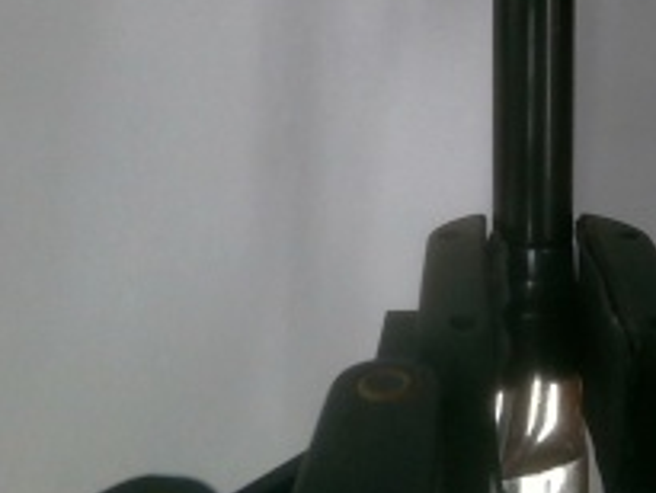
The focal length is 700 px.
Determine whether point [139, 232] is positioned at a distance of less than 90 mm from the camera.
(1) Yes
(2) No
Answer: 2
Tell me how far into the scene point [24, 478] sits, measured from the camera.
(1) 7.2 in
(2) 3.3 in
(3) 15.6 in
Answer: 1
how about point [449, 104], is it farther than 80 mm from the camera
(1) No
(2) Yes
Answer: 2
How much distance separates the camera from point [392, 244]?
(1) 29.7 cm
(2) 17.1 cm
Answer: 2
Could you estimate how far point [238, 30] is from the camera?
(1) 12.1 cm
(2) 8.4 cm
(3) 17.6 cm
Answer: 3
